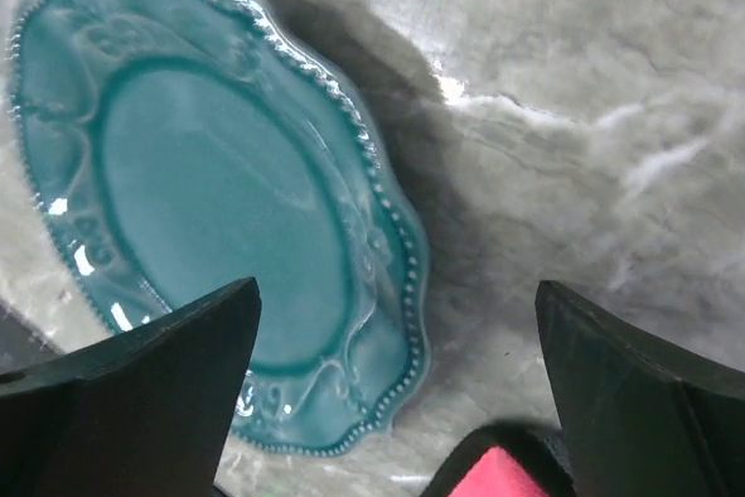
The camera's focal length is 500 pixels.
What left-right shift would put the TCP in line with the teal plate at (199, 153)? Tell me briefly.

Approximately 7.6 centimetres left.

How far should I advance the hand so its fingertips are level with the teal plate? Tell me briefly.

6.0 centimetres from the fingertips.

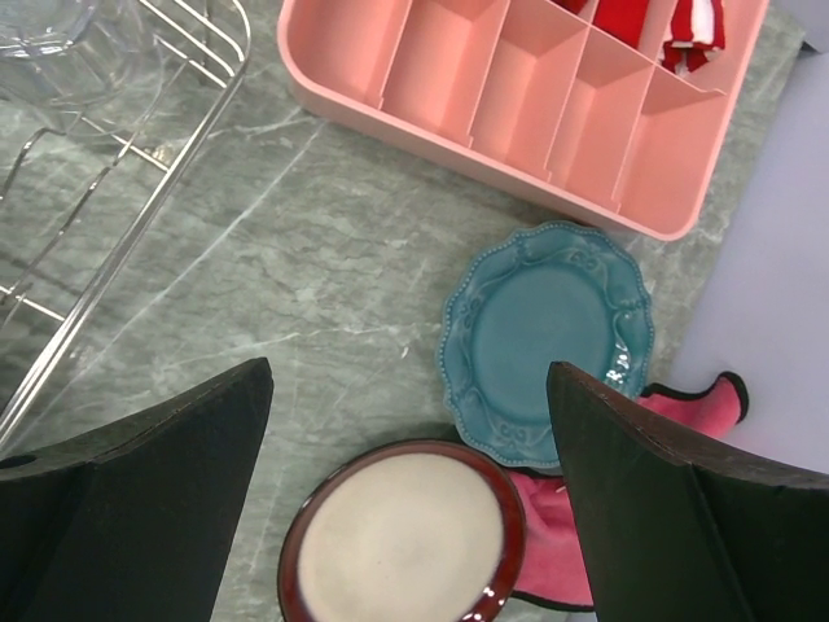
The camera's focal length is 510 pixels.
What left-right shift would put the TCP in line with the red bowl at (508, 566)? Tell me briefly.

Approximately 7.7 centimetres right.

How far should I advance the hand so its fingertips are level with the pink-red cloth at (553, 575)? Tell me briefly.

2.4 centimetres from the fingertips.

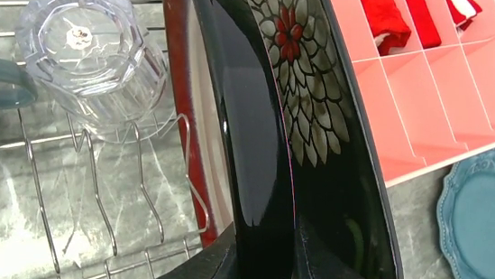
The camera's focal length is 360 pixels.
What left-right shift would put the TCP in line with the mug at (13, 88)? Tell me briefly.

Approximately 17.2 centimetres left.

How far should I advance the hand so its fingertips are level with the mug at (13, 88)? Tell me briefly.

10.7 centimetres from the fingertips.

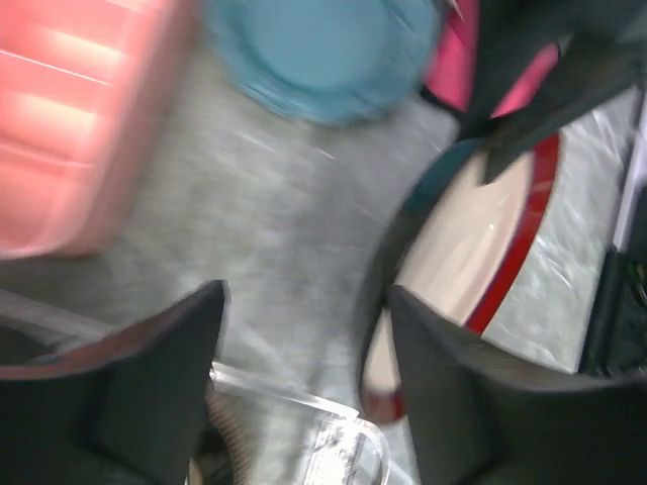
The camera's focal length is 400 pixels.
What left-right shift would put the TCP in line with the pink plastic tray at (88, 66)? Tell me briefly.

Approximately 18.9 centimetres left.

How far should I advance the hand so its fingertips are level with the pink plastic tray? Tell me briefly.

23.4 centimetres from the fingertips.

